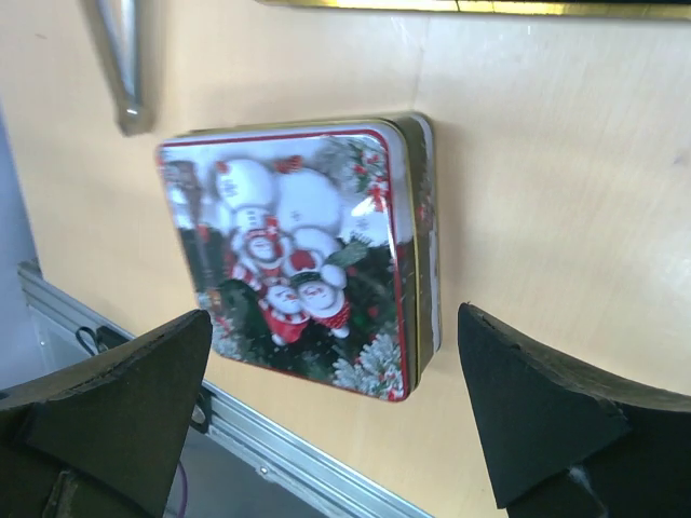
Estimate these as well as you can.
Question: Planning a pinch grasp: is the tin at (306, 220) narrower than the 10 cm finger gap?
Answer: No

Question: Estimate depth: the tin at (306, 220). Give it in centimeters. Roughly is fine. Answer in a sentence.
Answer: In camera coordinates, the tin at (306, 220) has a depth of 24 cm.

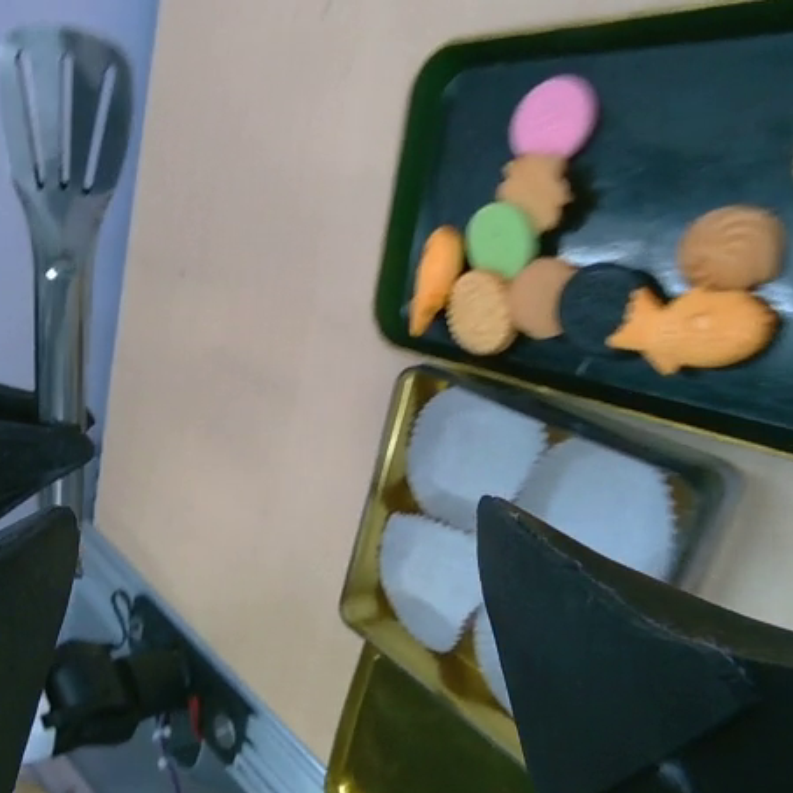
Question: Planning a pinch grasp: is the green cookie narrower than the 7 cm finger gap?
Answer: Yes

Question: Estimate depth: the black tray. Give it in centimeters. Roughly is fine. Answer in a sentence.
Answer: In camera coordinates, the black tray has a depth of 31 cm.

